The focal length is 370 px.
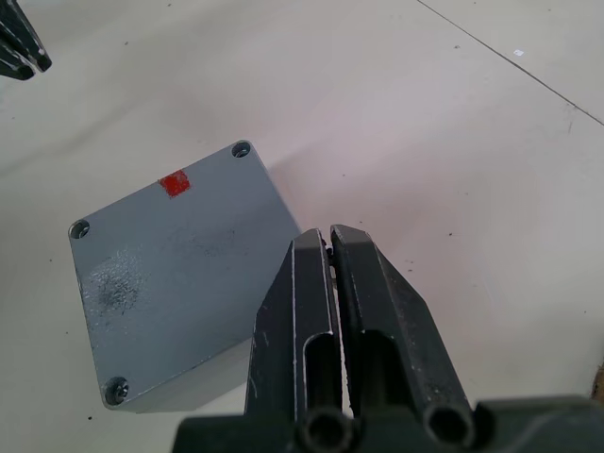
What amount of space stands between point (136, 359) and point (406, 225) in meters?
0.129

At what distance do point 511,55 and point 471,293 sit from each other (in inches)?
6.23

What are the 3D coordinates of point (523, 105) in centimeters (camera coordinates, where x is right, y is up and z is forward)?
(12.4, 6.8, 20.6)

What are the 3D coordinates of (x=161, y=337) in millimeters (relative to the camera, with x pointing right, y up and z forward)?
(-42, -33, 109)

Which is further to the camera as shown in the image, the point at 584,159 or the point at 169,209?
the point at 584,159

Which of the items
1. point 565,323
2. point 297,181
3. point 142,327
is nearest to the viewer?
point 142,327

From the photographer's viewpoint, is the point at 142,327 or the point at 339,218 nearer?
the point at 142,327

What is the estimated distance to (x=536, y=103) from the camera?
0.676 feet

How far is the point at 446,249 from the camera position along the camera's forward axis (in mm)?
171

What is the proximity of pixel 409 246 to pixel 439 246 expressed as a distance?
1.4 centimetres

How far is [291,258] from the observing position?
0.304ft

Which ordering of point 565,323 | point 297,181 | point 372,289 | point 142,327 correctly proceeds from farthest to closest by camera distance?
point 297,181
point 565,323
point 142,327
point 372,289

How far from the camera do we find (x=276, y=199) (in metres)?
0.129

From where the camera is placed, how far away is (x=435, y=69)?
0.226 meters

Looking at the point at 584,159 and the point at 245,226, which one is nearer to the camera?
the point at 245,226

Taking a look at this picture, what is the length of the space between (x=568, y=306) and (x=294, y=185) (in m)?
0.136

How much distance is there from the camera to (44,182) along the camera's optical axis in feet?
0.728

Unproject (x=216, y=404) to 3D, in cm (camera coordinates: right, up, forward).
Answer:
(-3.5, -7.2, 14.7)

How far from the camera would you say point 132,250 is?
0.408 ft

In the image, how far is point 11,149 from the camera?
0.238 metres

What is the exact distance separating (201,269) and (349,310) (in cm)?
6.4

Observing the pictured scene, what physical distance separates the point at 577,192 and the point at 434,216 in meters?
0.071

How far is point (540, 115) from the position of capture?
0.662ft
